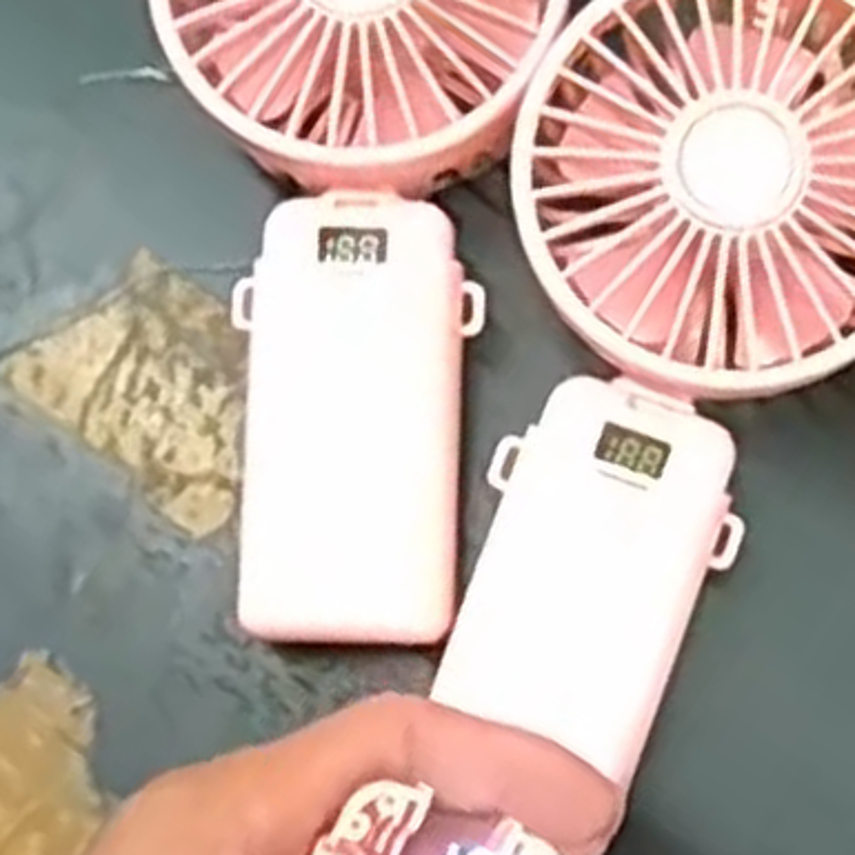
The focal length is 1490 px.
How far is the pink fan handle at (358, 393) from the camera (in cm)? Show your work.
Edge pixels: (361, 192), (361, 647)
True size ≈ 9.9 cm
Size in pixels = 647 - 192 = 455 px
Distance = focal length * true size / size in pixels = 1490 * 9.9 / 455 = 32.4 cm
